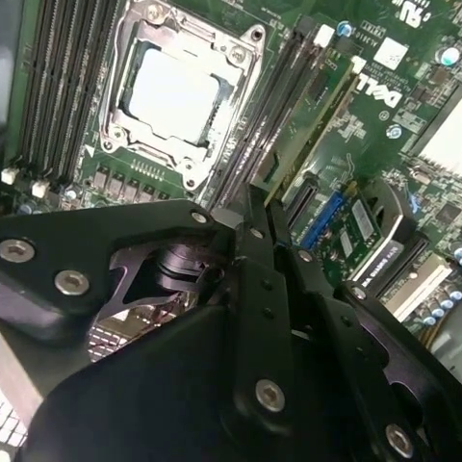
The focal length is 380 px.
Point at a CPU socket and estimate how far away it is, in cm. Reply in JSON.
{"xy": [184, 76], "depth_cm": 20.4}
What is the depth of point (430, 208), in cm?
23.8
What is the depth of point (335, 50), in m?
0.189
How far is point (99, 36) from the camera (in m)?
0.203
